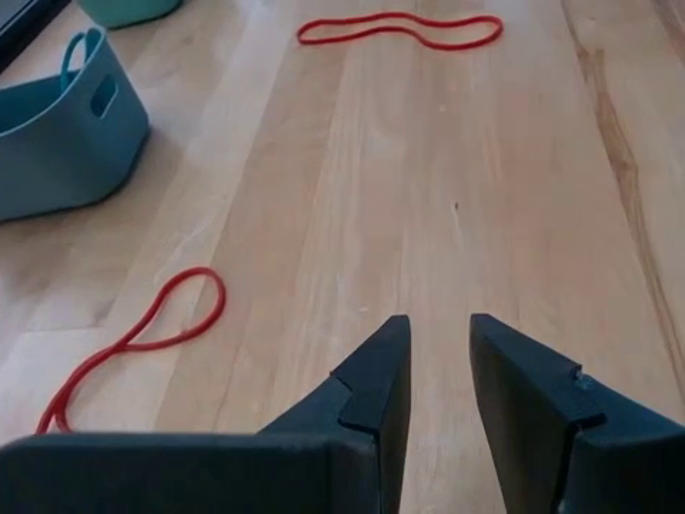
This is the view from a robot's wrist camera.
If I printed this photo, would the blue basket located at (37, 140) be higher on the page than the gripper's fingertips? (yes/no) yes
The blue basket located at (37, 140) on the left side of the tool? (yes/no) yes
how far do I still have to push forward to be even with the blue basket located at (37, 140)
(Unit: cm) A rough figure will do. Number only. 14
